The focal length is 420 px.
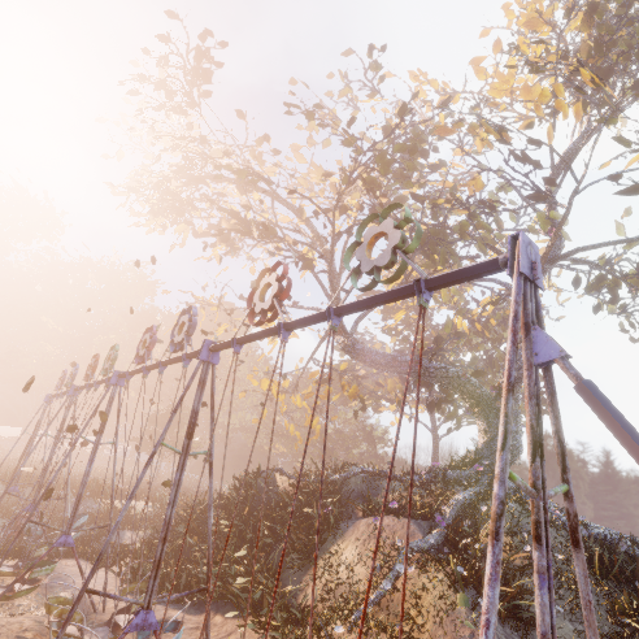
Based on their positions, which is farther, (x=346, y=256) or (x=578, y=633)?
(x=578, y=633)

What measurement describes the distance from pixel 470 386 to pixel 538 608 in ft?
60.1

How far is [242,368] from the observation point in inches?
2651

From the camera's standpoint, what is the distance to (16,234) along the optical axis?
66235mm

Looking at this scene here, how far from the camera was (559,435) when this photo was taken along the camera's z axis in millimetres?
3408

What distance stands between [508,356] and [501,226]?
1554cm

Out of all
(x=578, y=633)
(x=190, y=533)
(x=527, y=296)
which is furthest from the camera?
(x=190, y=533)

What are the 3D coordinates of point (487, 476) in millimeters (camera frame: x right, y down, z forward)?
(7085, 6592, 17975)

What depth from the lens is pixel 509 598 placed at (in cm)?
1017

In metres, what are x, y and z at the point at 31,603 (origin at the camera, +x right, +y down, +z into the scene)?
(-8.24, 8.10, 11.81)

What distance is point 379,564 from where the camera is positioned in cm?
1187

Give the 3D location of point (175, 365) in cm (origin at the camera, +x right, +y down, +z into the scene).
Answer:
(-2267, 718, 6492)

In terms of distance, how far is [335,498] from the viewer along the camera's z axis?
15503 millimetres

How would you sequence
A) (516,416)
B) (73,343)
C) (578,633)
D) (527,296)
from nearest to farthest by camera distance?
1. (527,296)
2. (578,633)
3. (516,416)
4. (73,343)

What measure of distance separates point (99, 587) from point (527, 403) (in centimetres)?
1531

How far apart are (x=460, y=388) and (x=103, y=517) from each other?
20.7 m

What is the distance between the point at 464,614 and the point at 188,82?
25.1 m

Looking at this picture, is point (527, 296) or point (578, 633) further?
point (578, 633)

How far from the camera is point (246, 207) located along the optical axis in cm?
1905

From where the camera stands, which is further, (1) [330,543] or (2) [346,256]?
(1) [330,543]

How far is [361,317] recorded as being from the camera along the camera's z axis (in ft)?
75.9

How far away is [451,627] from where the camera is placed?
9567 mm

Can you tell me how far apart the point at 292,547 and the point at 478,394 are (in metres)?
11.2
